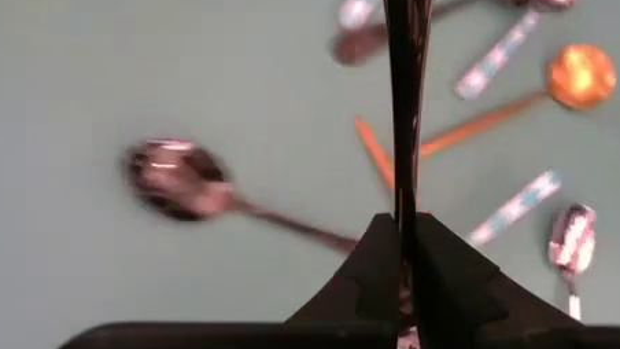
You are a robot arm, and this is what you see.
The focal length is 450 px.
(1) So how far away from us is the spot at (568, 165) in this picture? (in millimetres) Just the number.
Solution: 316
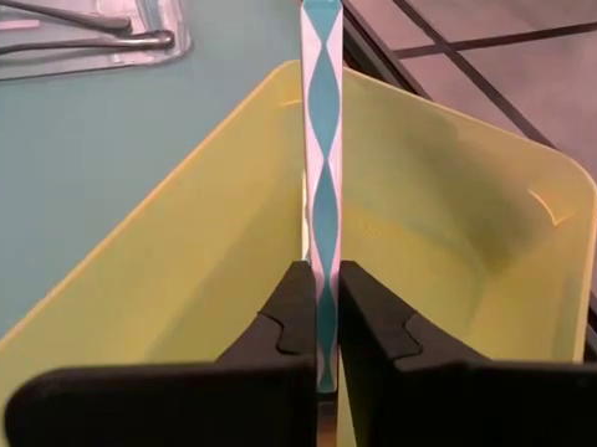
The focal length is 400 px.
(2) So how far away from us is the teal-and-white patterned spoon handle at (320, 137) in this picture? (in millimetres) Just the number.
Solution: 92
